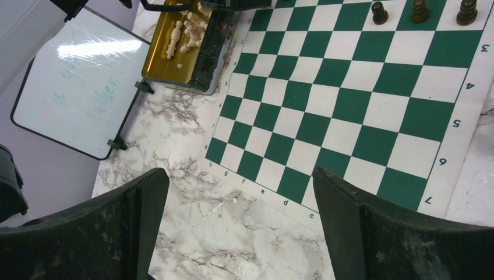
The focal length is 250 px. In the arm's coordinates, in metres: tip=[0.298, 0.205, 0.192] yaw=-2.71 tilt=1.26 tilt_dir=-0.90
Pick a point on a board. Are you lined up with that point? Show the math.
Board: pixel (355, 94)
Spot straight below the gripper: (338, 195)
Gap right in the image ≈ 0.034 m
Gap up in the image ≈ 0.112 m
Image right, in the arm's axes = (cos(yaw), sin(yaw)) = (cos(-2.71), sin(-2.71)) = (-0.908, -0.418)
Image up, in the arm's axes = (-sin(yaw), cos(yaw)) = (0.418, -0.908)
Move = gap right × image right + gap up × image up = 0.034 × (-0.908, -0.418) + 0.112 × (0.418, -0.908) = (0.016, -0.116) m
New position = tip + move = (0.298, 0.205) + (0.016, -0.116) = (0.314, 0.089) m
Distance to move = √(0.016² + (-0.116)²) = 0.117 m
Lined up (within 0.02 m)? 0.117 ≥ 0.02, so no
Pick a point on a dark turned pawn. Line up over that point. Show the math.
Dark turned pawn: pixel (380, 17)
Spot straight below the gripper: (338, 195)
Gap right in the image ≈ 0.075 m
Gap up in the image ≈ 0.191 m
Image right, in the arm's axes = (cos(yaw), sin(yaw)) = (cos(-2.71), sin(-2.71)) = (-0.908, -0.418)
Image up, in the arm's axes = (-sin(yaw), cos(yaw)) = (0.418, -0.908)
Move = gap right × image right + gap up × image up = 0.075 × (-0.908, -0.418) + 0.191 × (0.418, -0.908) = (0.012, -0.205) m
New position = tip + move = (0.298, 0.205) + (0.012, -0.205) = (0.310, 0.000) m
Distance to move = √(0.012² + (-0.205)²) = 0.205 m
Lined up to begin with (within 0.02 m)? 0.205 ≥ 0.02, so no
